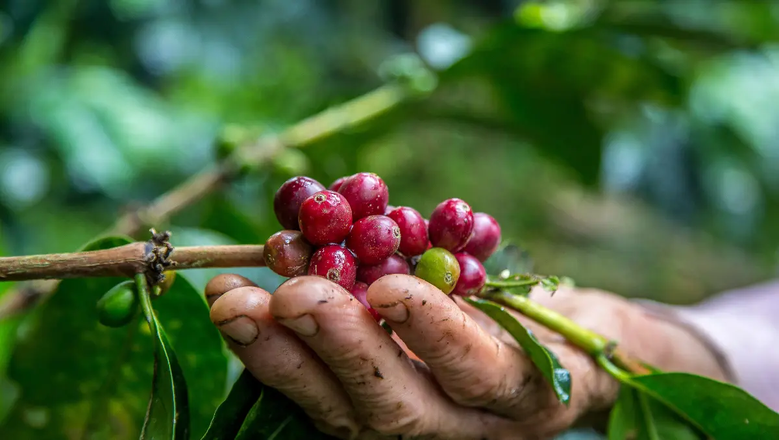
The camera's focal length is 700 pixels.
Is the red coffee cherry at pixel (324, 218) small enough across to fit a 30 mm opening?
A: Yes
B: No
A
How long do you think the cluster of coffee cherries at pixel (376, 236) is?
A: 32 mm
B: 59 mm
B
how far between the green leaf at pixel (530, 348) and the cluster of coffee cherries at pixel (376, 236)
A: 99 mm
B: 280 mm
C: 167 mm
D: 59 mm
D
